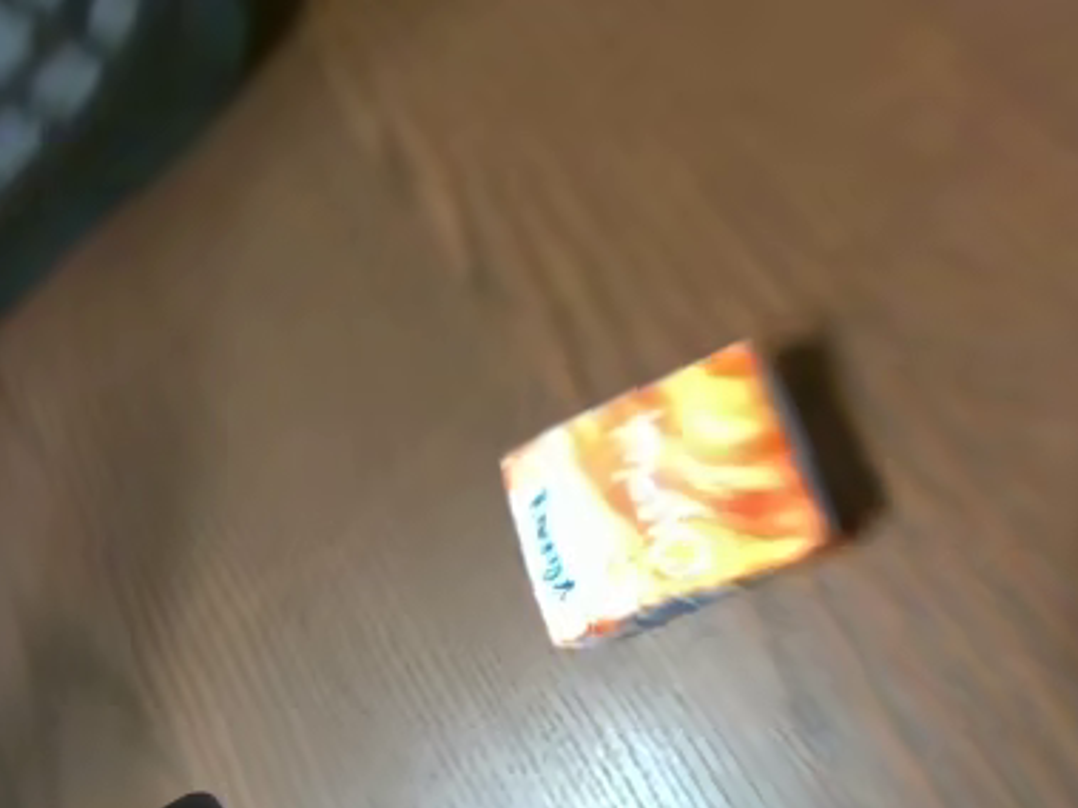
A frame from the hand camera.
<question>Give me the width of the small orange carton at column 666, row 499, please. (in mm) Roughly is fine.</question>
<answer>71 millimeters</answer>
